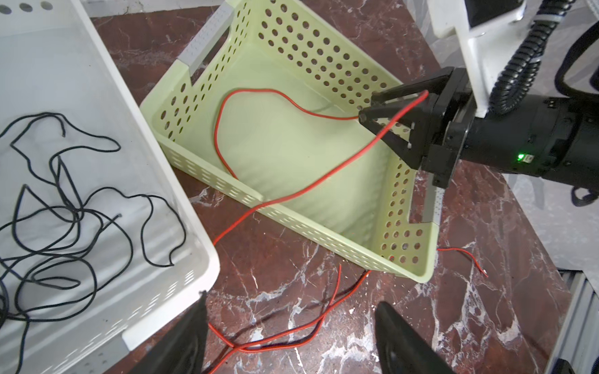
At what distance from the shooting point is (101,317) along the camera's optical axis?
182mm

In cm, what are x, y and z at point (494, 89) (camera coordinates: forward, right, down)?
(16.1, 13.3, -6.3)

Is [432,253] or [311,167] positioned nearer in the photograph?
[432,253]

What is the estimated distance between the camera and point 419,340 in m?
0.073

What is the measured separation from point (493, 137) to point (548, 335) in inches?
18.51

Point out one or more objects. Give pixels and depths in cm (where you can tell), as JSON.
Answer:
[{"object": "white basket", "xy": [129, 111], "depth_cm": 15.9}, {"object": "red cable", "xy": [217, 134]}, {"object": "crossed red strands", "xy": [319, 321]}, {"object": "tilted green basket", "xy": [319, 63], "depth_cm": 30.0}]

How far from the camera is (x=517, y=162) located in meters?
0.183

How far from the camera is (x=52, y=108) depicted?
20.2cm

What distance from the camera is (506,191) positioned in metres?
0.484

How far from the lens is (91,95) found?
21.6cm

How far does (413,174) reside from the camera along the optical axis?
312 mm

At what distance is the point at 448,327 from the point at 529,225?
321 mm

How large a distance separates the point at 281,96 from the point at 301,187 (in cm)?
11.9

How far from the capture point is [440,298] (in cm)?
34.4

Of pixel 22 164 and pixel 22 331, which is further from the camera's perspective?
pixel 22 164

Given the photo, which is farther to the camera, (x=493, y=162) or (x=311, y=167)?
(x=311, y=167)

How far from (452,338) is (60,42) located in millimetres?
577

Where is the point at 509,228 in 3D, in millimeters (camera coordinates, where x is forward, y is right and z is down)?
(458, 406, 74)
